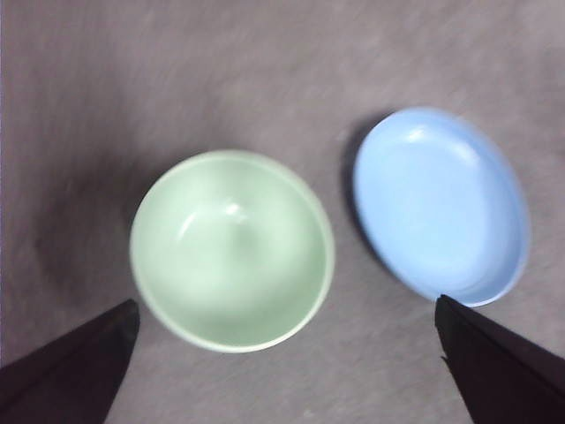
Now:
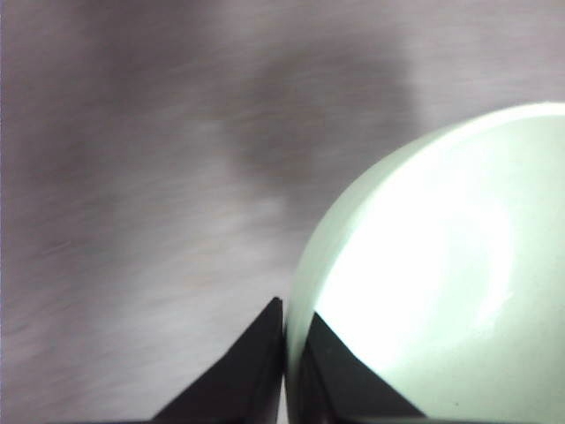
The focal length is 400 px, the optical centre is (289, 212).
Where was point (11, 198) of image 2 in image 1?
[34, 156]
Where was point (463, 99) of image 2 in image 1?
[354, 102]
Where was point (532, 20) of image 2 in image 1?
[392, 56]
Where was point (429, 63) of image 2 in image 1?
[327, 80]
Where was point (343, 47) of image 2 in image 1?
[267, 69]
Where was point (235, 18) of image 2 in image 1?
[191, 50]
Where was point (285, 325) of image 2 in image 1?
on the gripper
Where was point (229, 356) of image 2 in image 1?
on the gripper
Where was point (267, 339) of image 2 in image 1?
on the gripper
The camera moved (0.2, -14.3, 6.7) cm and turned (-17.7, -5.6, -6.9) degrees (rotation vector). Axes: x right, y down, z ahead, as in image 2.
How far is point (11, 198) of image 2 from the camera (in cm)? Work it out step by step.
Same point in image 1: (34, 156)
Lens distortion: small
Without the rotation = (34, 156) rotated by (17.7, 5.6, 6.9) degrees = (79, -4)
Shift in y = -4 − 198 = -202 px
Pixels from centre = -4 − 212 = -216 px
Depth = (focal length × move down − pixels from centre × move ahead) / shift = (400 × (-14.3) − (-216) × 6.7) / (-202) = (-5720 − (-1447.2)) / (-202) = -4272.8 / (-202) = 21.2 cm
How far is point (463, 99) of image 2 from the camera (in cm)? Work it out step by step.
Same point in image 1: (354, 102)
Lens distortion: small
Without the rotation = (354, 102) rotated by (17.7, 5.6, 6.9) degrees = (432, -40)
Shift in y = -40 − 99 = -139 px
Pixels from centre = -40 − 212 = -252 px
Depth = (focal length × move down − pixels from centre × move ahead) / shift = (400 × (-14.3) − (-252) × 6.7) / (-139) = (-5720 − (-1688.4)) / (-139) = -4031.6 / (-139) = 29.0 cm
